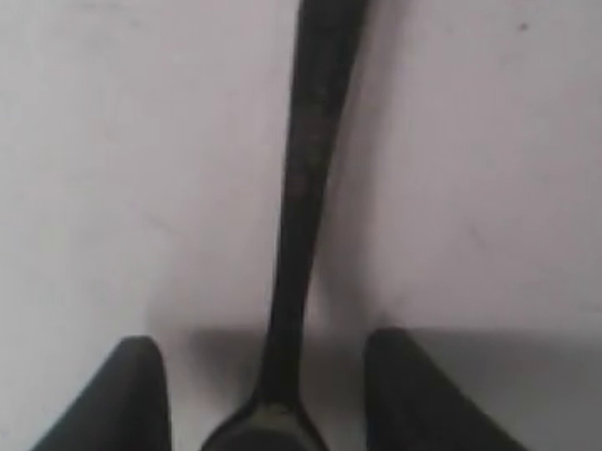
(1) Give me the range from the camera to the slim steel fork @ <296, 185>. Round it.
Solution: 4 inches
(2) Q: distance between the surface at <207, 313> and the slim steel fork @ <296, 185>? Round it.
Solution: 1 inch
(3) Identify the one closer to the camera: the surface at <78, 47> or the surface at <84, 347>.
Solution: The surface at <78, 47>
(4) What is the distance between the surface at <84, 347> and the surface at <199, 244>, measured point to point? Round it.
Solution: 1 inch
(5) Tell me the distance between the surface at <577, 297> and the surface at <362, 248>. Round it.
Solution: 1 inch
